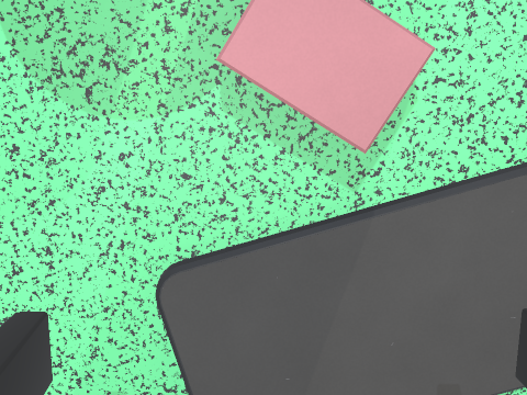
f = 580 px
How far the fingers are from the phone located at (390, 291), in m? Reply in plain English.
Estimated at 0.084 metres.

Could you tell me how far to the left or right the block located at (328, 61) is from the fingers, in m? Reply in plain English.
Estimate: 0.016 metres right.

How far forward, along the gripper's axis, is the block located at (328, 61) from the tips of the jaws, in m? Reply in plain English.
0.054 metres in the pointing direction.

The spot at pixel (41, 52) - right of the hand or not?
No.

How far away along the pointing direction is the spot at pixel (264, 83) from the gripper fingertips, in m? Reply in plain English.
About 0.054 metres.

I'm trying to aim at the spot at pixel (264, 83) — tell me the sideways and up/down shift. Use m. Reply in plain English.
The offset is 0.002 metres left and 0.052 metres up.

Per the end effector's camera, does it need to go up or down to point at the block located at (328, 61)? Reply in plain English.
Go up.

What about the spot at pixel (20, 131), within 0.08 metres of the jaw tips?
No.

